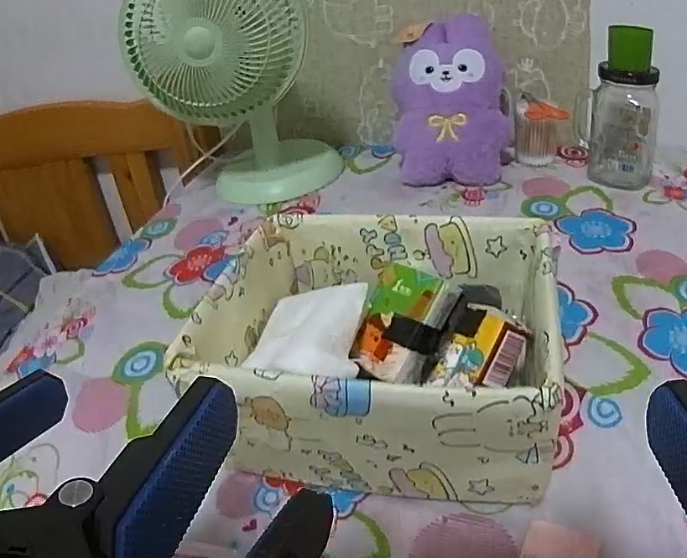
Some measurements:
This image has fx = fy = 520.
viewer distance to the spot at (320, 348) (millimetres) ... 278
the spot at (408, 136) distance from viewpoint (millimetres) ... 580
the spot at (262, 163) camera distance (millimetres) ... 657
the spot at (295, 198) depth estimate (millimetres) ... 623
the spot at (267, 97) range from camera (millimetres) ... 541
